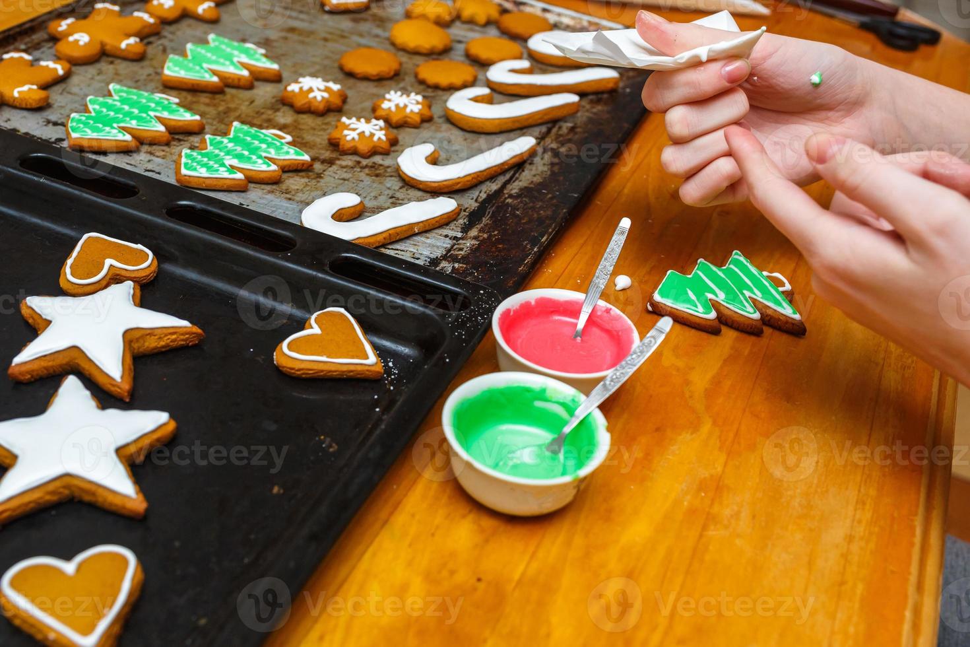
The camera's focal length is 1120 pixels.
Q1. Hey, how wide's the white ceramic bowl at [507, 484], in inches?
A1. 3 in

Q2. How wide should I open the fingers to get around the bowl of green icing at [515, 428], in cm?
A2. 8 cm

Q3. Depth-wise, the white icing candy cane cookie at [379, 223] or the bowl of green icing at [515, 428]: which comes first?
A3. the bowl of green icing

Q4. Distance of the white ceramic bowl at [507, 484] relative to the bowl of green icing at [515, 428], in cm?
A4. 5 cm

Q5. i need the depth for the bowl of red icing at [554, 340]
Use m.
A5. 0.60 m

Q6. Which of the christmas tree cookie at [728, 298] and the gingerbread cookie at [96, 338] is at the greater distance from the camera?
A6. the christmas tree cookie

